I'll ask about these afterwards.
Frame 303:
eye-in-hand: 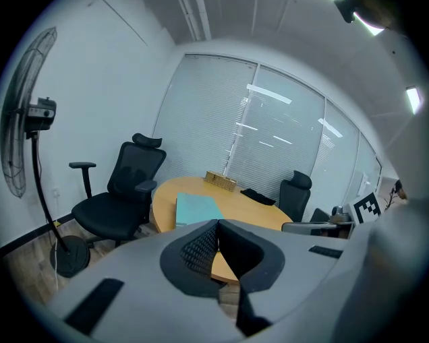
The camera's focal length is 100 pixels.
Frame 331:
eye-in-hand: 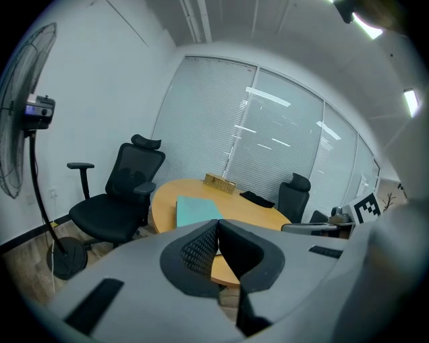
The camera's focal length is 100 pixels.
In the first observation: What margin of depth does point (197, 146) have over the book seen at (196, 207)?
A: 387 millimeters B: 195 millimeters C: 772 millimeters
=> C: 772 millimeters
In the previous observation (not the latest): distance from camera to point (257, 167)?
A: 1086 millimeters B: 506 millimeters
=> A: 1086 millimeters
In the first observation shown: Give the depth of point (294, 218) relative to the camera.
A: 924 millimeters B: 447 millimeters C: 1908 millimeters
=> A: 924 millimeters
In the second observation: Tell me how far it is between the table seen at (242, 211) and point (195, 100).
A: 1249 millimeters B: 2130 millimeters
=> A: 1249 millimeters
